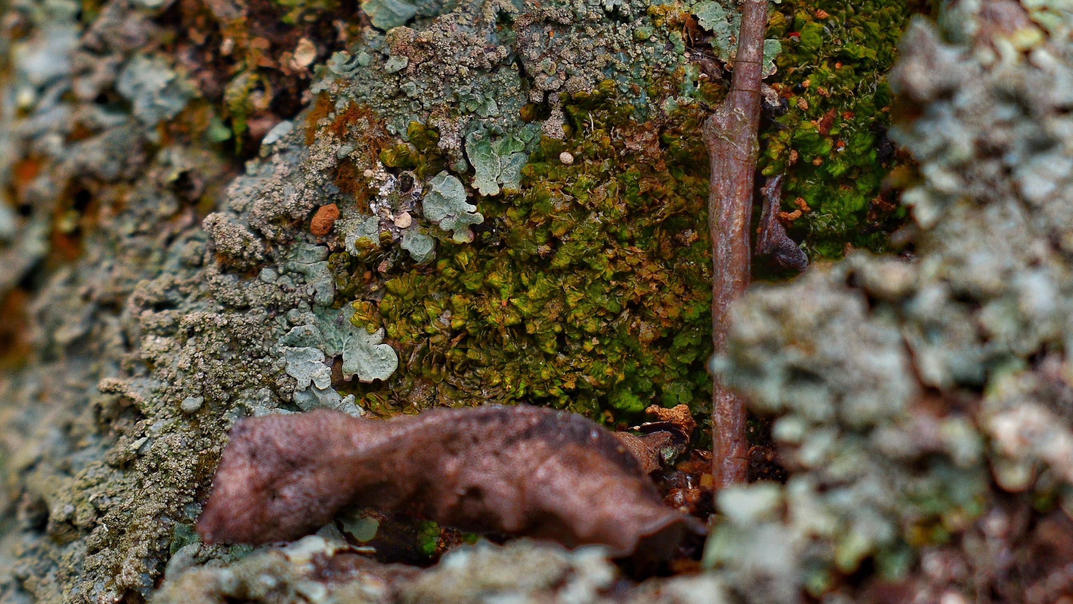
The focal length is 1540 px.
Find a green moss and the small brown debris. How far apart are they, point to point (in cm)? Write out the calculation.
Green moss: at (568, 280), depth ≈ 12.3 cm
Small brown debris: at (440, 479), depth ≈ 11.1 cm
Gap in the image plane ≈ 1.6 cm
Depth gap = 12.3 - 11.1 = 1.2 cm
Distance = √(gap in the image plane² + depth gap²) = √(1.6² + 1.2²) = 2.0 cm
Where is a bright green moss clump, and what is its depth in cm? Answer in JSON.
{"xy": [829, 81], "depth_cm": 12.4}
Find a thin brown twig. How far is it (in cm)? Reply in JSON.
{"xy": [733, 226], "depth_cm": 12.1}
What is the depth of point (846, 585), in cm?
9.6
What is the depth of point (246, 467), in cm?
11.3
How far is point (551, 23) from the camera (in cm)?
12.8
